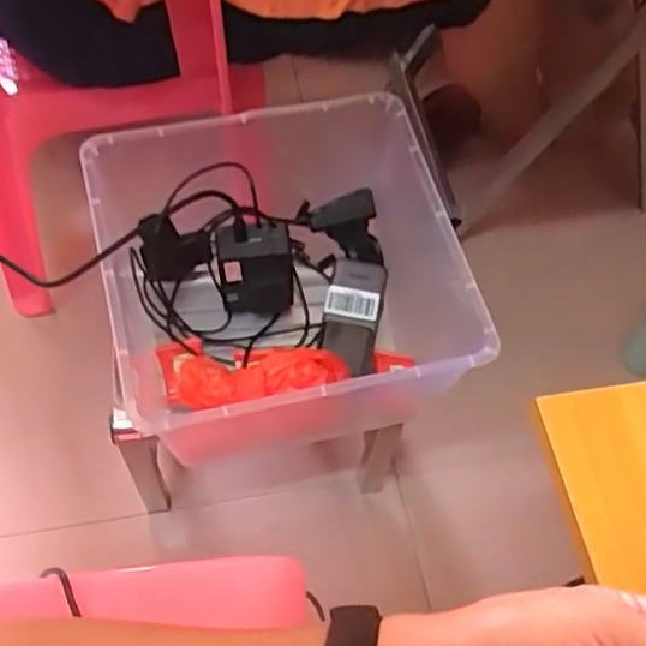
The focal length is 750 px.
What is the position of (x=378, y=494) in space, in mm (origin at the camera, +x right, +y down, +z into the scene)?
(69, 217, 917)

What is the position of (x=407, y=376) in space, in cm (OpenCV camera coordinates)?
(6.6, 4.5, 59.3)

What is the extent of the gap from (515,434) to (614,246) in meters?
0.421

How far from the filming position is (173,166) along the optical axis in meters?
0.751

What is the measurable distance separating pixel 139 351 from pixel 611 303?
83.4 centimetres

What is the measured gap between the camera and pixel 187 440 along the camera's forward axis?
0.596m

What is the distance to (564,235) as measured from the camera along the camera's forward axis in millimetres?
1227

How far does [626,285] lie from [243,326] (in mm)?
730

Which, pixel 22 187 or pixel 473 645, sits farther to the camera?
pixel 22 187

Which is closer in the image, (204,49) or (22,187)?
(204,49)

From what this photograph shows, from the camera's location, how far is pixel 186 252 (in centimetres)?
79.7

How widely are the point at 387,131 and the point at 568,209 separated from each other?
0.687 metres

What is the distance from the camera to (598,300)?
1.252m

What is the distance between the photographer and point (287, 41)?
81.6 cm

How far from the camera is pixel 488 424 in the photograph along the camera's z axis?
96.7 cm

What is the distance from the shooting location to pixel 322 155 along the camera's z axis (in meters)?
0.805

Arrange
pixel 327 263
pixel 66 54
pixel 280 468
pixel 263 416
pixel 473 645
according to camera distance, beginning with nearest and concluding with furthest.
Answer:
pixel 473 645 < pixel 263 416 < pixel 66 54 < pixel 327 263 < pixel 280 468

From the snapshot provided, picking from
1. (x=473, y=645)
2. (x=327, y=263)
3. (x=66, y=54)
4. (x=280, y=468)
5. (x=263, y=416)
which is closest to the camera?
(x=473, y=645)

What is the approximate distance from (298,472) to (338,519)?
0.078m

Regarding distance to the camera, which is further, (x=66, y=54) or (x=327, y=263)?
(x=327, y=263)

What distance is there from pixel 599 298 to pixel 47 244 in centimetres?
92.5

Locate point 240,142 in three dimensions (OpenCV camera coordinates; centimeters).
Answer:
(-8.0, -16.7, 76.4)

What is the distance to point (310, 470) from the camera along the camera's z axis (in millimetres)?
934
